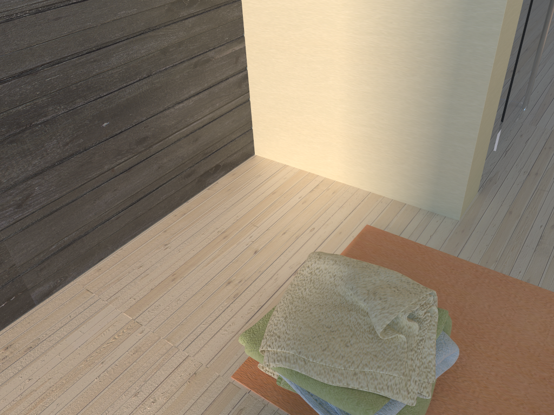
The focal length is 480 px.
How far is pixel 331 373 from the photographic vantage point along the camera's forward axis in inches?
39.0

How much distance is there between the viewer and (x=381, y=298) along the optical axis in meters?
1.07

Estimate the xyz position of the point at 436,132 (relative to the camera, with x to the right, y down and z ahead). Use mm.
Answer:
(504, -236, 1512)

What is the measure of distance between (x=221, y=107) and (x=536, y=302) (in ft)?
3.98

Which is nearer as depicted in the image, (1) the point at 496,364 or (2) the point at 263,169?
(1) the point at 496,364

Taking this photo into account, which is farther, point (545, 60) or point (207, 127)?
point (545, 60)

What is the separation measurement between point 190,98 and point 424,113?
0.78 m

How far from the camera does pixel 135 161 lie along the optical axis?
1533 millimetres

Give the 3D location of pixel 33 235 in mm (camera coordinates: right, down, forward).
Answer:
(-669, 77, 1319)

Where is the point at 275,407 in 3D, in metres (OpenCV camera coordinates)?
(0.00, 0.46, 1.10)

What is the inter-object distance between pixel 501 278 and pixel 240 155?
1.08 meters

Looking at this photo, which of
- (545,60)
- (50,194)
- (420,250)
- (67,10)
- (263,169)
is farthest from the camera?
(545,60)

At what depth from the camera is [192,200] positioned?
1.81 meters

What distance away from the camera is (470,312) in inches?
51.1

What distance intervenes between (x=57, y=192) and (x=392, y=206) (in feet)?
3.58

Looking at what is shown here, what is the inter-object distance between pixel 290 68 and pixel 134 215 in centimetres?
75

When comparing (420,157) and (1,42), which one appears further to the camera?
(420,157)

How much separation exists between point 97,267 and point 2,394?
46 centimetres

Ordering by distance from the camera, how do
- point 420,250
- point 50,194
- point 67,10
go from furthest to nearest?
1. point 420,250
2. point 50,194
3. point 67,10

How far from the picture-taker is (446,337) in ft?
3.65

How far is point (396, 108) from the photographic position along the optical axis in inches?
61.2

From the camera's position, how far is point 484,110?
1.41 metres

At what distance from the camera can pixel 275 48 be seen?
1.72m
